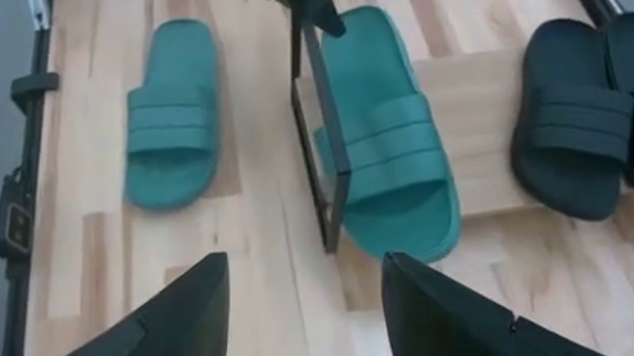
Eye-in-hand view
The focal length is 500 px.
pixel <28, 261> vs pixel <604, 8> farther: Pixel <604, 8>
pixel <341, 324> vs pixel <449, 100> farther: Pixel <449, 100>
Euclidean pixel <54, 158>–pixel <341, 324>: 38 cm
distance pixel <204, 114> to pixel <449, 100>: 27 cm
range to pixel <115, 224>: 52 cm
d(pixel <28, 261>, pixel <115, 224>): 10 cm
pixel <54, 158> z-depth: 56 cm
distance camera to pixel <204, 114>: 54 cm
